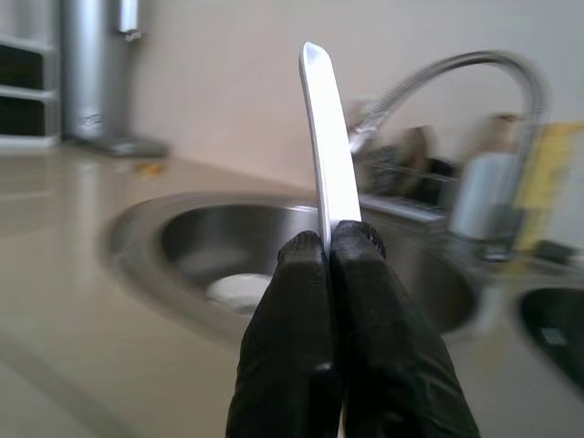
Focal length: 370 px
Query: What's the additional depth of point (198, 259) compared with point (432, 380)? Round it.
Result: 46 centimeters
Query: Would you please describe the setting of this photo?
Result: It is a kitchen counter with a round sink set into it.
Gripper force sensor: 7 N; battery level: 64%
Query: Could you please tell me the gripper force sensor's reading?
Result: 7 N
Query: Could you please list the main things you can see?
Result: Gripper, slim utensil handle, sink, faucet, countertop
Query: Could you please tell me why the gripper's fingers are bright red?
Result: They aren't red; they're black.
